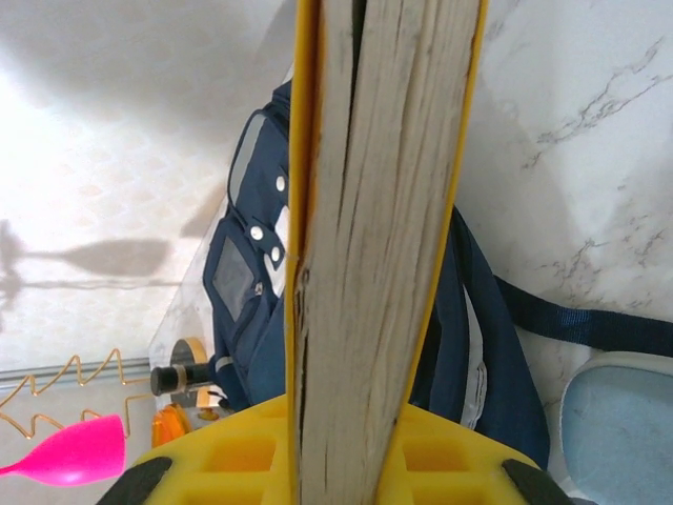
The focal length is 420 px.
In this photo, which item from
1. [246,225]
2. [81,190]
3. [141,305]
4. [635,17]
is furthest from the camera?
[141,305]

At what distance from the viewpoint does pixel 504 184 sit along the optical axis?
11.77 inches

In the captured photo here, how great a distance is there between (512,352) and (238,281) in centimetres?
33.2

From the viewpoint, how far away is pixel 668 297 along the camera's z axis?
8.70 inches

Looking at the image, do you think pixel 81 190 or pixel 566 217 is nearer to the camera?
pixel 566 217

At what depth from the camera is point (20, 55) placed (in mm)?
403

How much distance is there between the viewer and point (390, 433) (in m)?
0.061

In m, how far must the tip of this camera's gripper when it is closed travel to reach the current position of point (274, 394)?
0.325

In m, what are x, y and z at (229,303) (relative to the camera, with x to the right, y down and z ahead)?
(-0.131, 0.058, 0.507)

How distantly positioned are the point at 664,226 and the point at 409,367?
237 millimetres

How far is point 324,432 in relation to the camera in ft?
0.198

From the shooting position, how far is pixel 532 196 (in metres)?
0.282

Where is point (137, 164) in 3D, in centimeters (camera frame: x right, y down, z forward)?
(-27.2, -12.5, 56.2)

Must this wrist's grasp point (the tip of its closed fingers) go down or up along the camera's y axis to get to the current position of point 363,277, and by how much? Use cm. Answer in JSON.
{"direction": "up", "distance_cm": 3.3}

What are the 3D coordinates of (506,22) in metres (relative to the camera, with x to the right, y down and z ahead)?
(0.125, -0.172, 0.302)

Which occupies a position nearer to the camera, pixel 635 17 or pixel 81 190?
pixel 635 17

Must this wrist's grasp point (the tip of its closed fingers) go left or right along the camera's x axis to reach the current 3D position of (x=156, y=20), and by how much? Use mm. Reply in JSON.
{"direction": "left", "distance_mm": 189}

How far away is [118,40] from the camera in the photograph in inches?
16.86

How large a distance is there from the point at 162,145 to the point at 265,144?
0.674ft

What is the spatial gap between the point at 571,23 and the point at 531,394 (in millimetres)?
237

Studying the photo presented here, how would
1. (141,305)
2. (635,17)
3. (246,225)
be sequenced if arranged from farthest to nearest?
(141,305), (246,225), (635,17)

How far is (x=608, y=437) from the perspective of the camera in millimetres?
207

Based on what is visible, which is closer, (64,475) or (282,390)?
(282,390)

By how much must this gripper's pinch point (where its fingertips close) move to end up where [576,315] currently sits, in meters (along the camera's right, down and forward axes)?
(0.147, 0.000, 0.158)

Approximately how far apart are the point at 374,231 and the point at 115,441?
0.644 meters

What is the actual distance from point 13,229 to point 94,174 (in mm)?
144

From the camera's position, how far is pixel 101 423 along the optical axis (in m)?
0.571
